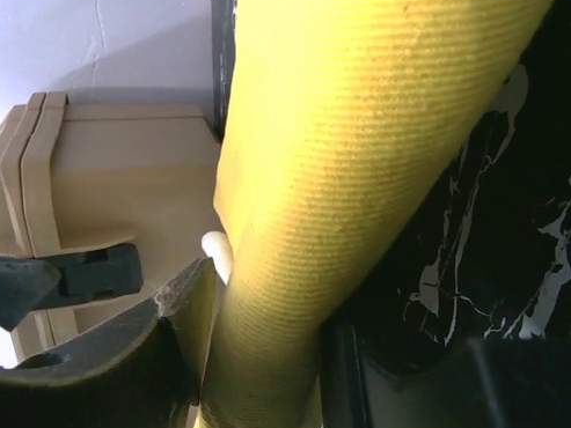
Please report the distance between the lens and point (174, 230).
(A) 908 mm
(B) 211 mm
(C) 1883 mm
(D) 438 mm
D
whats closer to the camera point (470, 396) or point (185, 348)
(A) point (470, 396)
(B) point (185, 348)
A
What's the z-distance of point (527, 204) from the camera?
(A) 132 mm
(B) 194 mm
A
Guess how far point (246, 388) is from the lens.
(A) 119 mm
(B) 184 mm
A
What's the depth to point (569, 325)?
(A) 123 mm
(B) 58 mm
A
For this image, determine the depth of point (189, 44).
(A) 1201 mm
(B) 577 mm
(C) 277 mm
B
